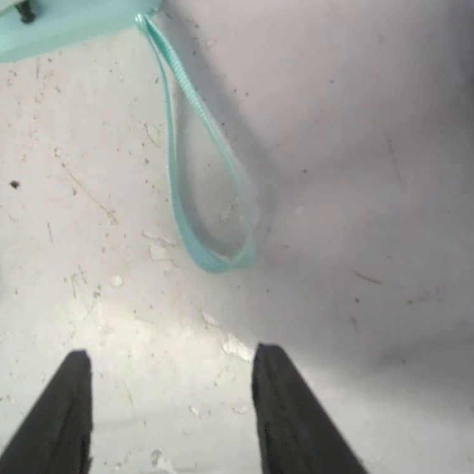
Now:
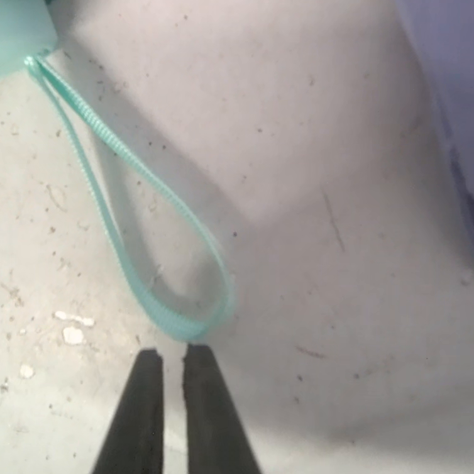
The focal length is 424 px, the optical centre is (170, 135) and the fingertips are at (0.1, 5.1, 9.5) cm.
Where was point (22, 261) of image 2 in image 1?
[120, 186]
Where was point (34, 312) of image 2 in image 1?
[127, 231]
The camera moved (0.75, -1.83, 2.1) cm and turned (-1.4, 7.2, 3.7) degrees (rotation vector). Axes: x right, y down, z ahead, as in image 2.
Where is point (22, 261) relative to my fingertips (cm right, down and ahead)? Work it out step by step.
Same point in image 1: (120, 186)
Lens distortion: small
Without the rotation = (120, 186) rotated by (1.4, -7.2, -3.7) degrees = (68, 181)
Shift in y = 181 - 261 = -80 px
Pixels from centre = 181 - 135 = 46 px
Depth = (focal length * move down - pixels from centre * move ahead) / shift = (424 * (-1.83) - 46 * 2.1) / (-80) = (-775.92 - 96.6) / (-80) = -872.52 / (-80) = 10.9 cm
Right of the camera ≈ -3.8 cm
Down from the camera ≈ 3.0 cm
Offset = (right, down, depth) - fingertips = (-3.8, 3.0, 10.9) - (0.1, 5.1, 9.5) = (-3.9, -2.1, 1.4) cm
Between the fingers? no
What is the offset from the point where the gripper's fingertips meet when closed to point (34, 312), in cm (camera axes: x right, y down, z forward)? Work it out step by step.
Same point in image 1: (127, 231)
Lens distortion: small
Without the rotation = (127, 231) rotated by (1.4, -7.2, -3.7) degrees = (79, 226)
Shift in y = 226 - 312 = -86 px
Pixels from centre = 226 - 135 = 91 px
Depth = (focal length * move down - pixels from centre * move ahead) / shift = (424 * (-1.83) - 91 * 2.1) / (-86) = (-775.92 - 191.1) / (-86) = -967.02 / (-86) = 11.2 cm
Right of the camera ≈ -3.6 cm
Down from the camera ≈ 4.4 cm
Offset = (right, down, depth) - fingertips = (-3.6, 4.4, 11.2) - (0.1, 5.1, 9.5) = (-3.7, -0.7, 1.7) cm
Between the fingers? no
